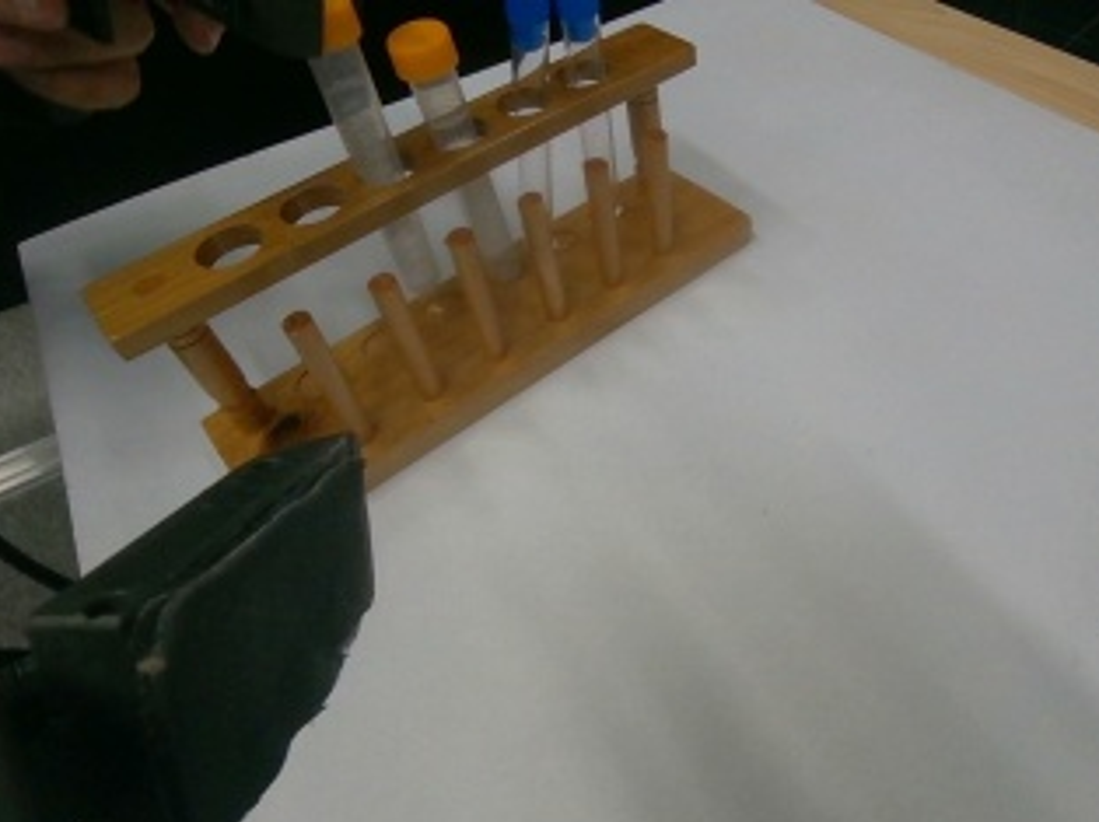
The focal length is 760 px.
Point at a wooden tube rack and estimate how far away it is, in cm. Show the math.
Position in the image: (397, 386)
Opposite edges: (394, 186), (500, 403)
Apparent size = √((500 − 394)² + (403 − 186)²) = 242 px
Real size ≈ 9.0 cm
Depth = focal length × real size / apparent size = 760 × 9.0 / 242 = 28.3 cm
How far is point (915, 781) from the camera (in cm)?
20.7
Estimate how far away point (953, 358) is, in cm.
30.4
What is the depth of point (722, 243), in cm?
34.5
